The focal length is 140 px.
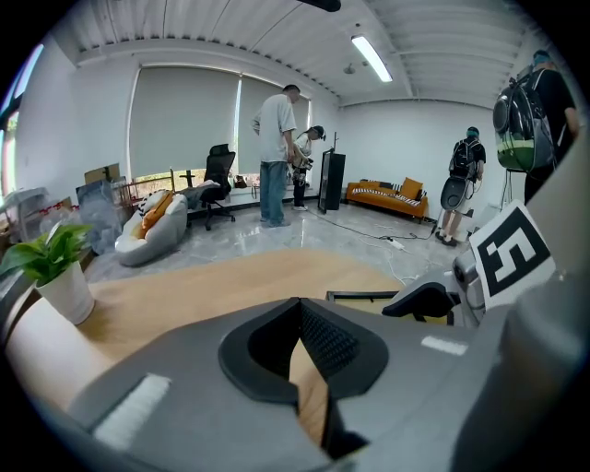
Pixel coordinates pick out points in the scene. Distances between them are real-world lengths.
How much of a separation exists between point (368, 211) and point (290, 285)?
9.464 feet

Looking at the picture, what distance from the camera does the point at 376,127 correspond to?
101.64 inches

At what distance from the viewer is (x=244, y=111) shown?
6.218ft

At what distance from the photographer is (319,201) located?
8.206ft

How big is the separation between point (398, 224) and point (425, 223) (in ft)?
3.006

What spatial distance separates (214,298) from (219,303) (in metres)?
0.016

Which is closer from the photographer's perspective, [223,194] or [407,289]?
[407,289]

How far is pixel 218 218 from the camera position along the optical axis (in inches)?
74.44

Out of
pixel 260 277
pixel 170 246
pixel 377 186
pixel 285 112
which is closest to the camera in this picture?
pixel 260 277

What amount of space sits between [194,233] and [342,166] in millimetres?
2439

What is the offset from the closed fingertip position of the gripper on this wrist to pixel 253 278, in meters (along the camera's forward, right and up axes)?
(0.133, -0.090, -0.031)

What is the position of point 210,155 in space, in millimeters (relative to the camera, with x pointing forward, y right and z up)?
(1741, -1311, 1177)

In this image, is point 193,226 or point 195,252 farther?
point 193,226

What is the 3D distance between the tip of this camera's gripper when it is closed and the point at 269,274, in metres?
0.162

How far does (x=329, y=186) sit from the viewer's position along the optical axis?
86.46 inches

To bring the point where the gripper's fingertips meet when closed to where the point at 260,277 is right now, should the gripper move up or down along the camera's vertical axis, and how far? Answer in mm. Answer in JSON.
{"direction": "down", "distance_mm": 30}

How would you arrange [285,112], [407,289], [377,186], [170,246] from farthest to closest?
[377,186] → [285,112] → [170,246] → [407,289]

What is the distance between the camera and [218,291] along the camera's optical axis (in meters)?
0.206

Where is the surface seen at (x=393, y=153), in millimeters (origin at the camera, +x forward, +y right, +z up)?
(2532, 2170, 1808)

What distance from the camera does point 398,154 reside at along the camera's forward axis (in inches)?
96.55

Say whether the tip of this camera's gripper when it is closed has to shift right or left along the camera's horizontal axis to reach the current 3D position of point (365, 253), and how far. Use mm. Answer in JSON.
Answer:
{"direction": "right", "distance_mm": 619}

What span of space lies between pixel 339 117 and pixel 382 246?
150.43 inches

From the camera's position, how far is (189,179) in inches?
62.05

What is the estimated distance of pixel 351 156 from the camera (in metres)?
3.243

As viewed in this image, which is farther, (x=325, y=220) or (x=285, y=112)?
(x=325, y=220)

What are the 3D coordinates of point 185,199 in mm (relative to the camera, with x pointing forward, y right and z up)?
(1213, -1175, 353)

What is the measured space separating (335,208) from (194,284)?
8.408 ft
